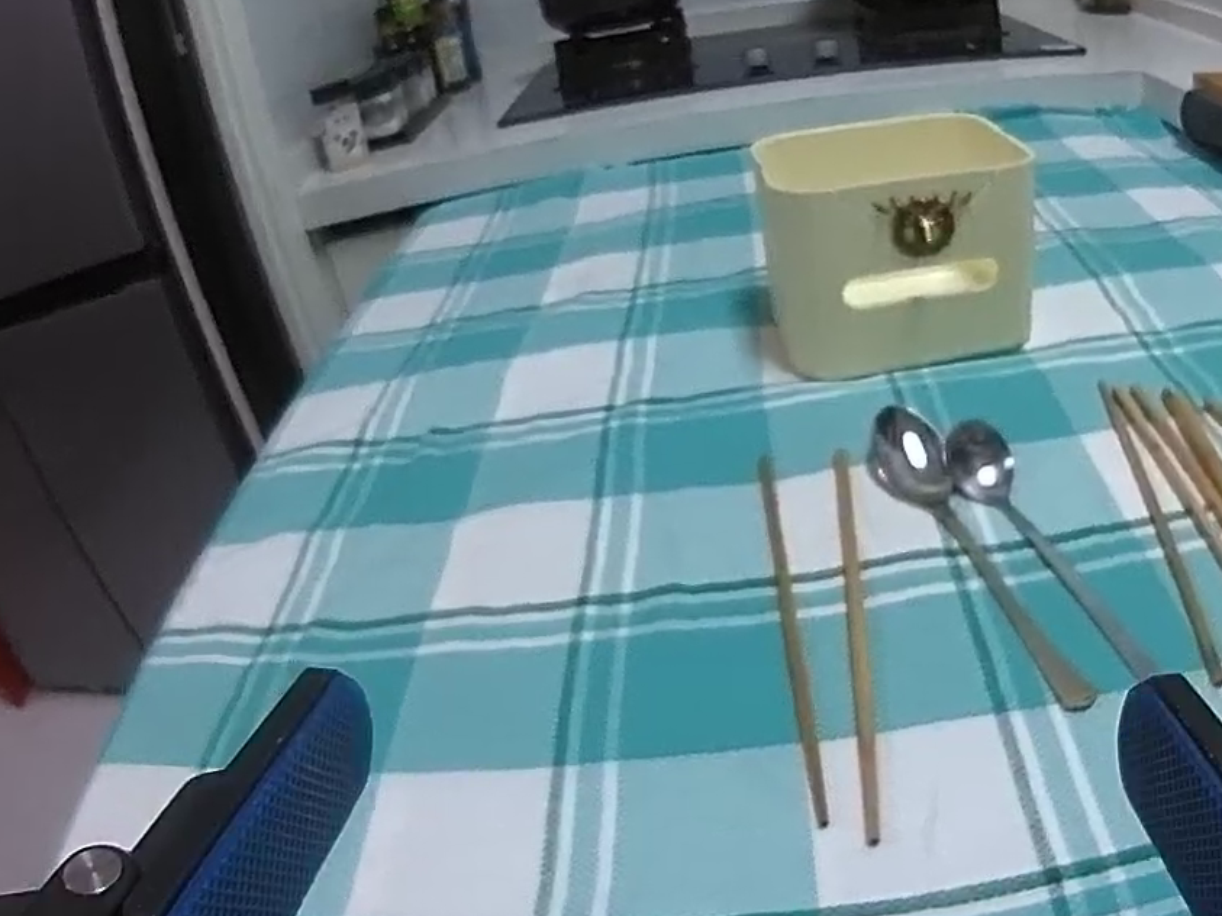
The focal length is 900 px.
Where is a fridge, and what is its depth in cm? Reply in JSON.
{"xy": [90, 410], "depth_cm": 102.5}
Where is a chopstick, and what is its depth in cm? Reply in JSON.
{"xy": [1218, 410], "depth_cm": 46.0}
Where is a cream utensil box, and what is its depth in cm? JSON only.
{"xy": [895, 226], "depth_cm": 49.3}
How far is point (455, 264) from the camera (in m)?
0.817
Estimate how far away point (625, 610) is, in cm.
40.4
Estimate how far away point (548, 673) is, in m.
0.376
